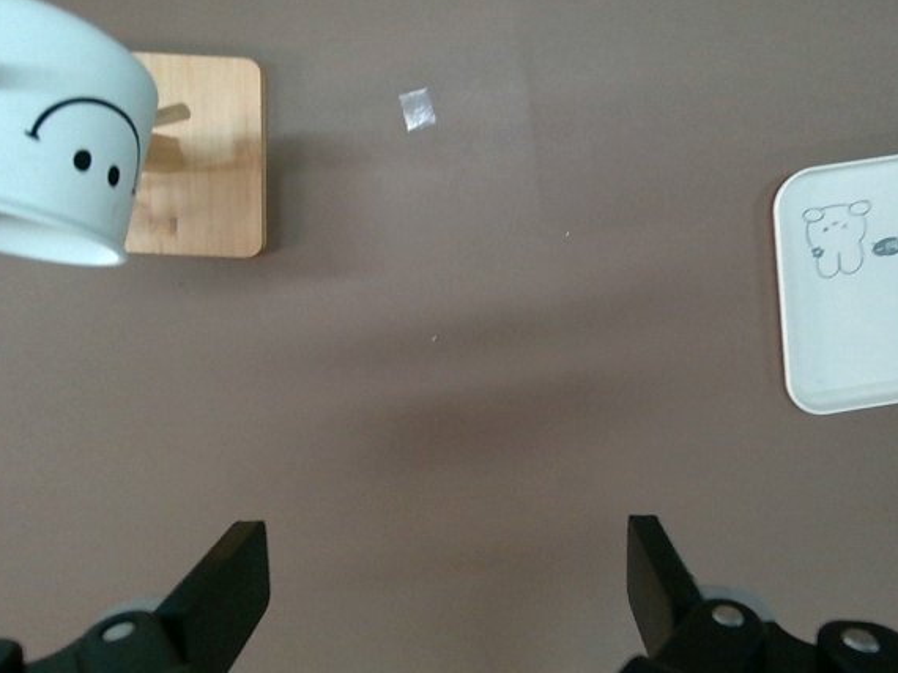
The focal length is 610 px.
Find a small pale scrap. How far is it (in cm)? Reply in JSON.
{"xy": [416, 106], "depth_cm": 50.3}
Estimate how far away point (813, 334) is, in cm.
53.5
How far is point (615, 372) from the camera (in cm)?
54.2
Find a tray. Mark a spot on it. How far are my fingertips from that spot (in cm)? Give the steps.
Where the fingertips would meet: at (451, 532), depth ≈ 16.4 cm
Tray: at (883, 238), depth ≈ 52.6 cm
Forward = object depth - fingertip depth = 52.6 - 16.4 = 36.2 cm
Right of the fingertips ≈ 35.1 cm
Down from the fingertips ≈ -11.7 cm
Straight-line distance = √(forward² + right² + down²) = √(36.2² + 35.1² + (-11.7)²) = 51.8 cm
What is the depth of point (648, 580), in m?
0.130
